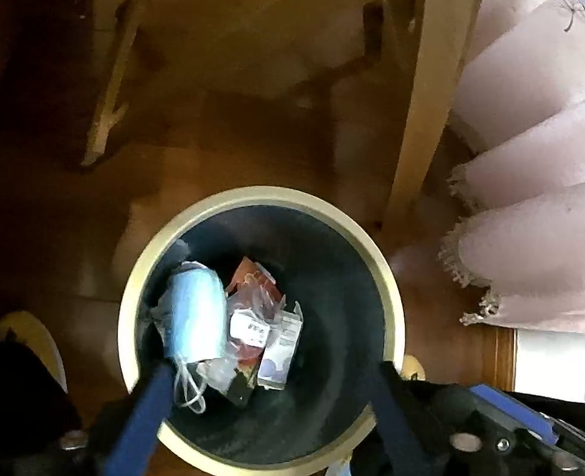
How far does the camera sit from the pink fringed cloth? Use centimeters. 39.4 cm
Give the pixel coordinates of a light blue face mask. (195, 316)
